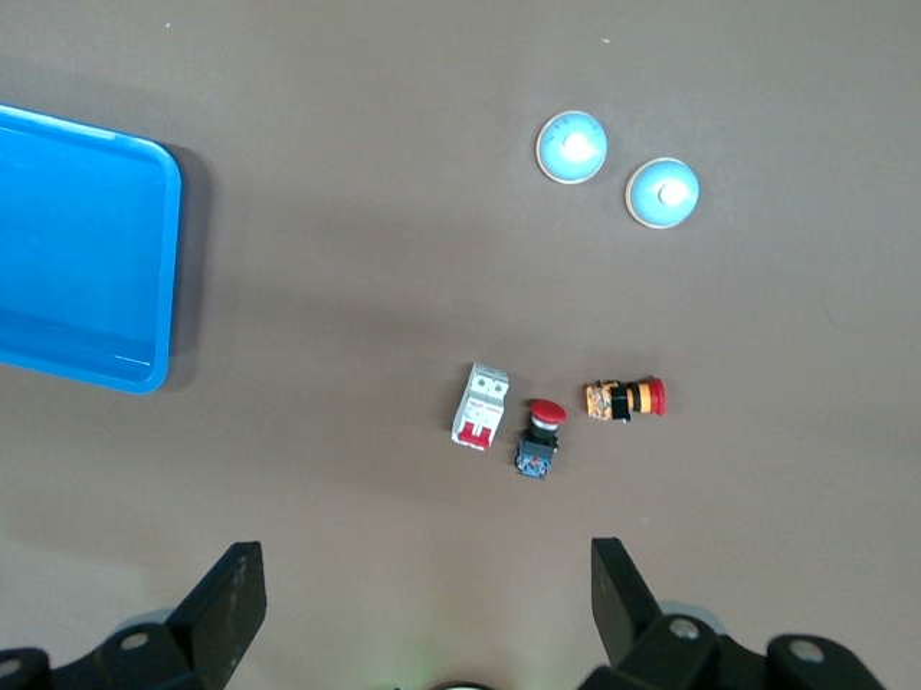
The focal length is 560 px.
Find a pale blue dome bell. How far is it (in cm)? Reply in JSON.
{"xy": [570, 140], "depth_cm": 48.3}
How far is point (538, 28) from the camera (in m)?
0.498
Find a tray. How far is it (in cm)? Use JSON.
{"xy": [88, 193], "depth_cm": 56.1}
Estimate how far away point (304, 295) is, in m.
0.580
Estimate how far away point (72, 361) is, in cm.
59.5
